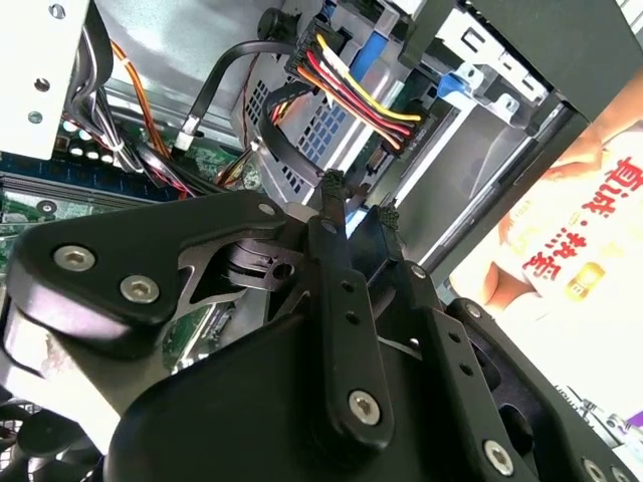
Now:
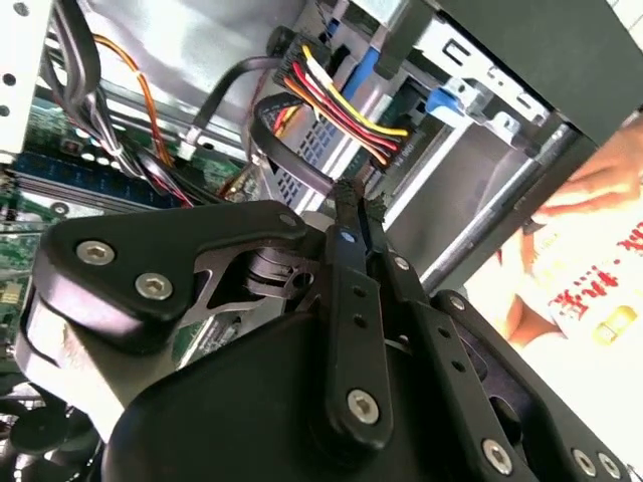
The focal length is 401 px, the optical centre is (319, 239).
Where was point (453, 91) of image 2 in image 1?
[463, 76]
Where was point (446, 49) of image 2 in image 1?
[464, 37]
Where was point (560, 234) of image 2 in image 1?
[532, 201]
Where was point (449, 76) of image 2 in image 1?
[462, 62]
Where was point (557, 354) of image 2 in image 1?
[531, 314]
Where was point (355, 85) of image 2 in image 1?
[360, 71]
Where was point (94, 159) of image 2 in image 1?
[83, 153]
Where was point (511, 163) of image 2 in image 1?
[507, 141]
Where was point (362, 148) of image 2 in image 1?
[375, 134]
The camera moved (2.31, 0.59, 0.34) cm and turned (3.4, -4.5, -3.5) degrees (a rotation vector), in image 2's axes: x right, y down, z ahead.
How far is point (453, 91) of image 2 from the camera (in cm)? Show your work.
In image 1: (463, 76)
Lens distortion: small
Corrected for the turn = (463, 76) rotated by (-3.4, 4.5, 3.5) degrees = (505, 108)
Disparity in x = 505 - 453 = 52 px
Pixels from centre = 505 - 319 = 186 px
Depth = (focal length * move right - pixels from centre * move ahead) / disparity = (401 * 2.31 - 186 * 0.34) / 52 = (926.31 - 63.24) / 52 = 863.07 / 52 = 16.6 cm
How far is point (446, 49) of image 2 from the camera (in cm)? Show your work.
In image 1: (464, 37)
Lens distortion: small
Corrected for the turn = (464, 37) rotated by (-3.4, 4.5, 3.5) degrees = (508, 70)
Disparity in x = 508 - 446 = 62 px
Pixels from centre = 508 - 319 = 189 px
Depth = (focal length * move right - pixels from centre * move ahead) / disparity = (401 * 2.31 - 189 * 0.34) / 62 = (926.31 - 64.26) / 62 = 862.05 / 62 = 13.9 cm
